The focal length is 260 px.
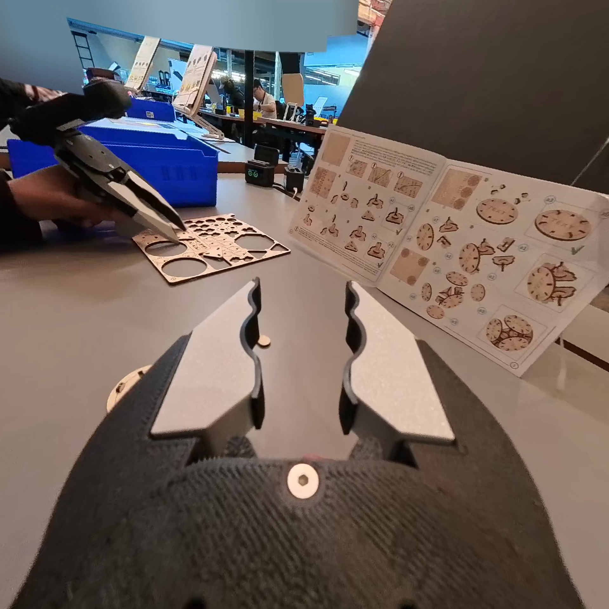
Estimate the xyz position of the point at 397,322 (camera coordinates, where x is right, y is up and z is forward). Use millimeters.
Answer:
(36, -7, 100)

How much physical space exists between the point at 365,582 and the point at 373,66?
53.9cm

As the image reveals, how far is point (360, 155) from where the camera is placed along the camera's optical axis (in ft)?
1.13

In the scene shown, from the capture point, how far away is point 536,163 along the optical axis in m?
0.26

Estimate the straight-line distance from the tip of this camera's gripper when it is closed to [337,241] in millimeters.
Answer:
246

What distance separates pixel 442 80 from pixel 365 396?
42.2 cm

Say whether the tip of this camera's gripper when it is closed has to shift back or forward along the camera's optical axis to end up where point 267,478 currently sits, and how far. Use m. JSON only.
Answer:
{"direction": "back", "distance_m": 0.103}

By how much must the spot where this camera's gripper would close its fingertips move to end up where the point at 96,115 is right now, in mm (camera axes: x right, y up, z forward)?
(-228, 192, 128)

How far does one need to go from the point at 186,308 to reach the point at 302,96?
2888 mm

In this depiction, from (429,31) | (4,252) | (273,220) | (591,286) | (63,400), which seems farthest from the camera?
(273,220)

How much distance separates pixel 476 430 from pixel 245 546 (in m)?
0.06

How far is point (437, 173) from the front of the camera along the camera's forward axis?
0.30 metres

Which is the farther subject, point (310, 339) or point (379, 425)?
point (310, 339)

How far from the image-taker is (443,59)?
319mm

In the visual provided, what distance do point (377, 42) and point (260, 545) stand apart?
56.5cm

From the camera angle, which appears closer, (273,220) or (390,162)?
(390,162)

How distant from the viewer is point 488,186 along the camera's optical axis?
268mm

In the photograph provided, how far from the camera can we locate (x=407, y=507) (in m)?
0.05

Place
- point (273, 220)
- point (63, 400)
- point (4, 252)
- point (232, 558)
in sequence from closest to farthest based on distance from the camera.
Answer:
1. point (232, 558)
2. point (63, 400)
3. point (4, 252)
4. point (273, 220)

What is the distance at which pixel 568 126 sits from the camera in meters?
0.24

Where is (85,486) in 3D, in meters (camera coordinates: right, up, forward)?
(-0.045, -0.037, 0.052)

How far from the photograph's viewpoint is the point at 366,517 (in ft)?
0.15

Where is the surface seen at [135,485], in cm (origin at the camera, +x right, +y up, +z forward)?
(-3.5, -3.7, 5.2)

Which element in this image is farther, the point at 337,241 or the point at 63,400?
the point at 337,241

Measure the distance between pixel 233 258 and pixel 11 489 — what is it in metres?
0.29

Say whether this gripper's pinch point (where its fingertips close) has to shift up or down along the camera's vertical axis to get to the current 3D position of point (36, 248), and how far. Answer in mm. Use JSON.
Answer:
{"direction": "up", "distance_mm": 56}

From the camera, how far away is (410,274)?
1.053 feet
